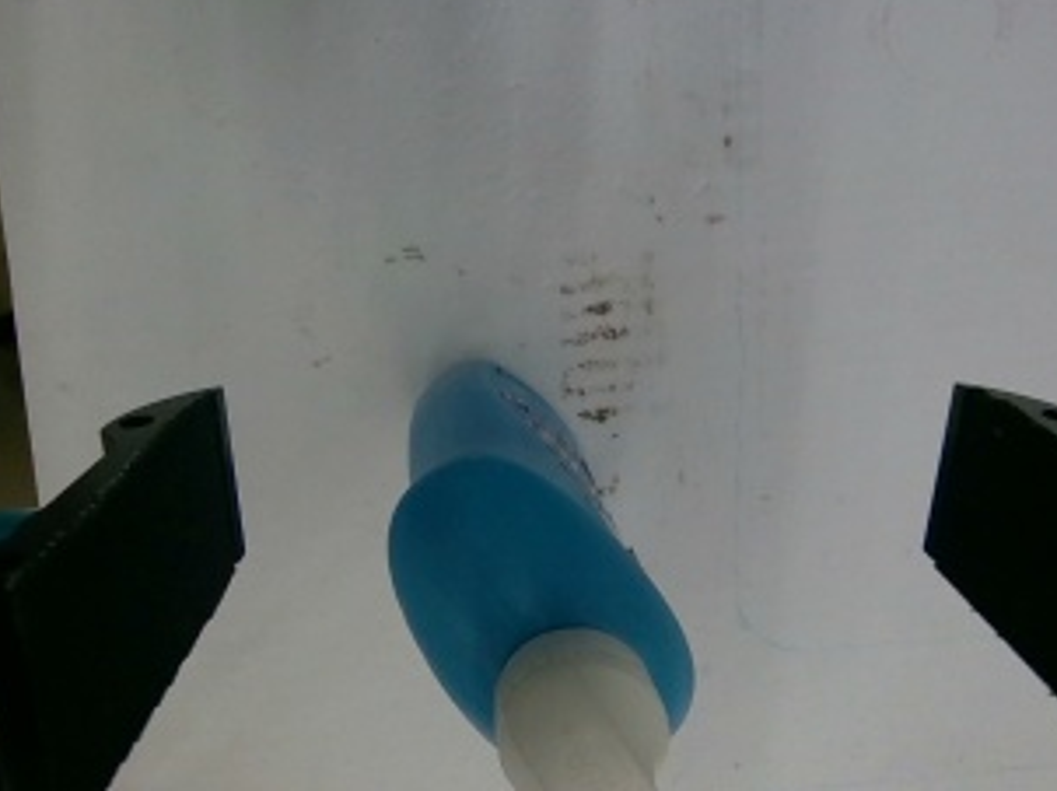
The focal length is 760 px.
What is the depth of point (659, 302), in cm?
32.0
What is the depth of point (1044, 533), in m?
0.081
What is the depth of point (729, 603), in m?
0.344
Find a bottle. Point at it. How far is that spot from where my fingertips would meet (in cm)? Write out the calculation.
Where the fingertips would meet: pixel (559, 414), depth ≈ 11.2 cm
Bottle: pixel (544, 624), depth ≈ 15.2 cm
Ahead = object depth - fingertip depth = 15.2 - 11.2 = 4.0 cm
Right of the fingertips ≈ 0.0 cm
Down from the fingertips ≈ 4.4 cm
Distance = √(ahead² + right² + down²) = √(4.0² + 0.0² + 4.4²) = 5.9 cm
